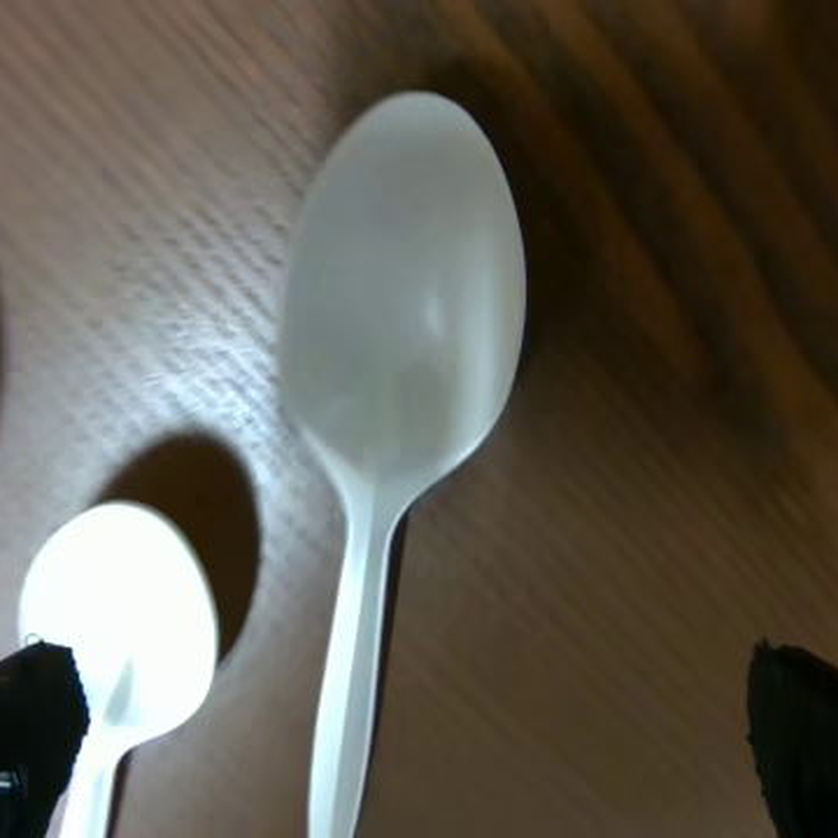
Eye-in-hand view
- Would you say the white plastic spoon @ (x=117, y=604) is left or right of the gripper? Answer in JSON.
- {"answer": "left"}
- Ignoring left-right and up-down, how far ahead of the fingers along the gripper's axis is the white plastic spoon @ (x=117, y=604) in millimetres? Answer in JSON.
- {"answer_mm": 46}
